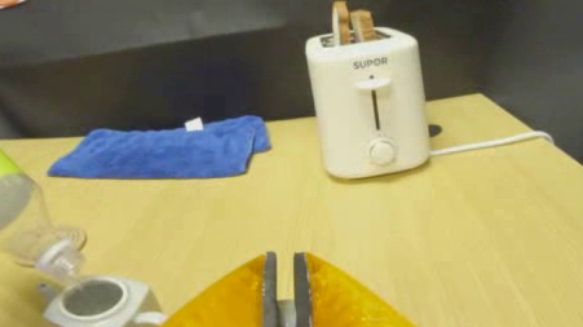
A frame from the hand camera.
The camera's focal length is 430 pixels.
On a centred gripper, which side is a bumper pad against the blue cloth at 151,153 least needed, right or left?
right

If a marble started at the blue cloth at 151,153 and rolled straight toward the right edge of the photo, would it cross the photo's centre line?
yes

